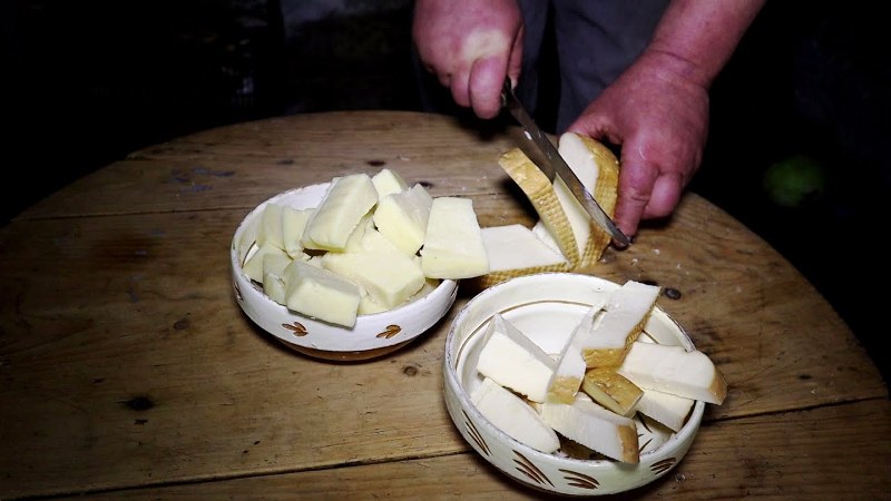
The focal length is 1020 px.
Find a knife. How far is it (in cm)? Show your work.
Pixel: (559, 165)
Edges: (501, 91), (624, 245)
Apparent size = √((624 − 501)² + (245 − 91)²) = 197 px
True size ≈ 16.7 cm
Distance from the camera = focal length × true size / apparent size = 1020 × 16.7 / 197 = 86.5 cm
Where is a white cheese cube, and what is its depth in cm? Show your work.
Pixel: (515, 360)
Edges: (486, 327), (547, 394)
Apparent size = √((547 − 486)² + (394 − 327)²) = 91 px
True size ≈ 6.1 cm
Distance from the camera = focal length × true size / apparent size = 1020 × 6.1 / 91 = 68.4 cm
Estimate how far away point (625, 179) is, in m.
0.90
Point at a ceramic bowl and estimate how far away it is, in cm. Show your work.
Pixel: (323, 332)
Edges: (229, 258), (417, 336)
Apparent size = √((417 − 229)² + (336 − 258)²) = 204 px
True size ≈ 14.5 cm
Distance from the camera = focal length × true size / apparent size = 1020 × 14.5 / 204 = 72.5 cm
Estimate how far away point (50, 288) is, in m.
0.82
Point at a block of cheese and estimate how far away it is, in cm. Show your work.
Pixel: (596, 184)
Edges: (586, 136), (591, 265)
Apparent size = √((591 − 586)² + (265 − 136)²) = 129 px
True size ≈ 11.3 cm
Distance from the camera = focal length × true size / apparent size = 1020 × 11.3 / 129 = 89.3 cm
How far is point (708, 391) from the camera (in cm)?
66.3
